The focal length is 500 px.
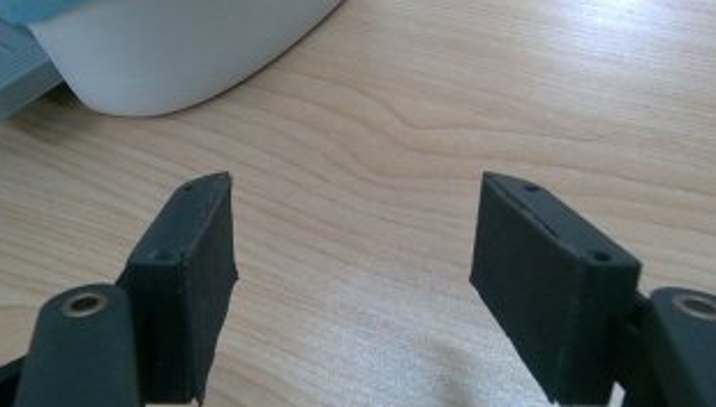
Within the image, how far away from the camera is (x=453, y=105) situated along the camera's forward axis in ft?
0.617

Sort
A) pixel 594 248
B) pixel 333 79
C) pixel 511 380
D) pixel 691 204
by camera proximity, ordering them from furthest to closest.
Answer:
pixel 333 79
pixel 691 204
pixel 511 380
pixel 594 248

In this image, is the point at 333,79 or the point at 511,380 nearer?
the point at 511,380

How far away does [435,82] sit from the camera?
196 millimetres

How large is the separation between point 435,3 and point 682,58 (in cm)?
9.8

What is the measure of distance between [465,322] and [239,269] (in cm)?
6.7

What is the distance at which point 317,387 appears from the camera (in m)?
0.131

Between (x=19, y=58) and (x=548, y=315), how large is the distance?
19.0 centimetres

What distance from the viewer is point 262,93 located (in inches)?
7.74

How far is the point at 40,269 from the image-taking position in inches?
6.02

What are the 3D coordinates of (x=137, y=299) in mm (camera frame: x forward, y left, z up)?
(68, 31, -13)

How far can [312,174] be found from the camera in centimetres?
17.2

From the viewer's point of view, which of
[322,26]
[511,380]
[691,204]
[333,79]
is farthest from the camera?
[322,26]

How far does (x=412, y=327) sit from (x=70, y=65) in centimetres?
14.2

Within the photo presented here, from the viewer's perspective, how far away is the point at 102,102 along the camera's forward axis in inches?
7.03

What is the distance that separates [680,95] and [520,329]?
5.58 inches

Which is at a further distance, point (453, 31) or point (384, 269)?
point (453, 31)

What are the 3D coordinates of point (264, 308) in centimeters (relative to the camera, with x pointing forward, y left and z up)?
(14.4, 2.7, -3.0)

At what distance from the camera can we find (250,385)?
0.431 ft

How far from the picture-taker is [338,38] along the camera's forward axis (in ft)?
0.704

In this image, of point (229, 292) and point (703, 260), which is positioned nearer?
point (229, 292)

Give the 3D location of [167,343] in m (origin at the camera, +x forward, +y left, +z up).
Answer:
(0.070, 0.027, -0.020)
